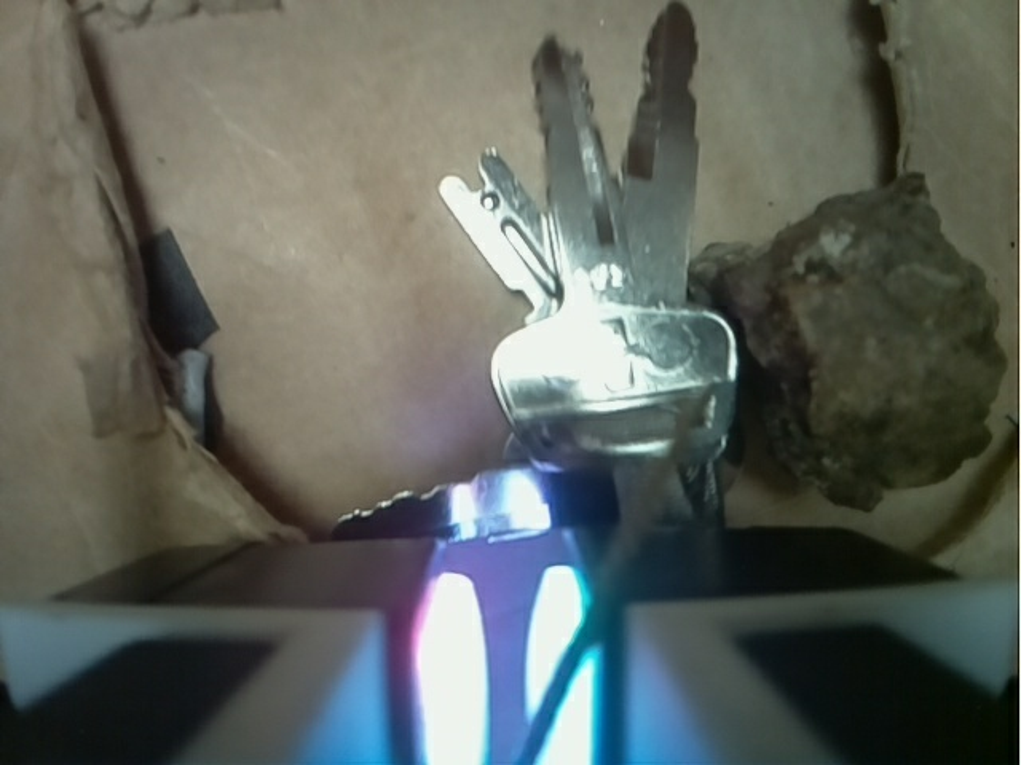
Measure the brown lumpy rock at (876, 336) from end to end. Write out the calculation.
Actual size ≈ 2.5 cm
Endpoints: (756, 396), (985, 284)
Size in pixels = √((985 − 756)² + (396 − 284)²) = 255 px
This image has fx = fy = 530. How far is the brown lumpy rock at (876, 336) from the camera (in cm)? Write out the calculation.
Distance = focal length × actual size / size in pixels = 530 × 2.5 / 255 = 5.2 cm
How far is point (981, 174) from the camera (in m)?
0.071
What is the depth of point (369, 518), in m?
0.068
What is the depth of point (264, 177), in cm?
6.4
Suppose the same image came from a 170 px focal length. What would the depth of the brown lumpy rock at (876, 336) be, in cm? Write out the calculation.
Distance = focal length × actual size / size in pixels = 170 × 2.5 / 255 = 1.7 cm
